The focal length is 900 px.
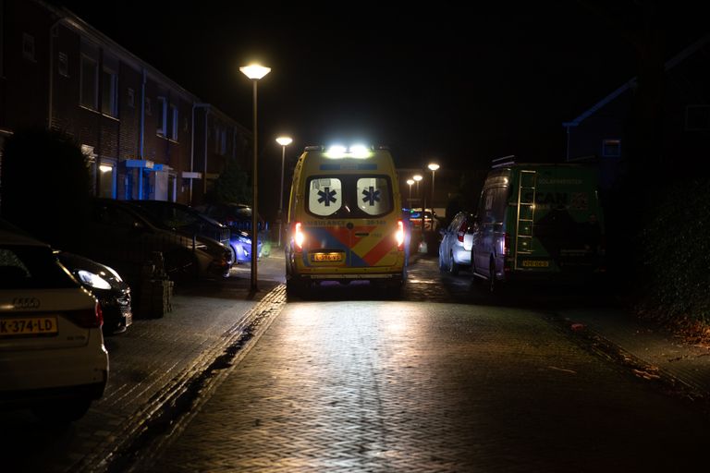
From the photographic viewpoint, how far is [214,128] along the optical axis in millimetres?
42844

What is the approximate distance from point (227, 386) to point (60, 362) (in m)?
2.59

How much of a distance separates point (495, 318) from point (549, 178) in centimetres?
371

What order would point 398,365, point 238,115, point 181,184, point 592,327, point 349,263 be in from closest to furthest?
point 398,365
point 592,327
point 349,263
point 181,184
point 238,115

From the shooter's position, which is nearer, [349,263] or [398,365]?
[398,365]

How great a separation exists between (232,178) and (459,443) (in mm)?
31224

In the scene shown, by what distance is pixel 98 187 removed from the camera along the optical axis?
2570 cm

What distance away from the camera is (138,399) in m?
7.90

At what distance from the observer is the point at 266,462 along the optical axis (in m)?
5.96

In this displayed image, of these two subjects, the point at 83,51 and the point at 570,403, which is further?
the point at 83,51

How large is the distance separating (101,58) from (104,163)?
10.0ft

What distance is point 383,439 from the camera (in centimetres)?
659

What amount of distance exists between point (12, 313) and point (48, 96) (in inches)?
660

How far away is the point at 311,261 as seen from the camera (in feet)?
52.7

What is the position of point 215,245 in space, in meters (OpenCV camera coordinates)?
(-2.87, 0.18, 18.53)

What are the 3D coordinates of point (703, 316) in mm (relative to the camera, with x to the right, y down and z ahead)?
(4435, 1016, 11398)

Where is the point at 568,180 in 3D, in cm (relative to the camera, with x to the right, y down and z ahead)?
(397, -104, 1672)

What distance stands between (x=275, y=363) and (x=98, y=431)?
3273mm

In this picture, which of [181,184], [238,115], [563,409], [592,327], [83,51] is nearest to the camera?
[563,409]

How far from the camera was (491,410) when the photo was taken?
762cm

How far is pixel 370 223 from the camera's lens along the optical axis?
16047 millimetres

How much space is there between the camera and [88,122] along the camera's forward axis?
2495 cm
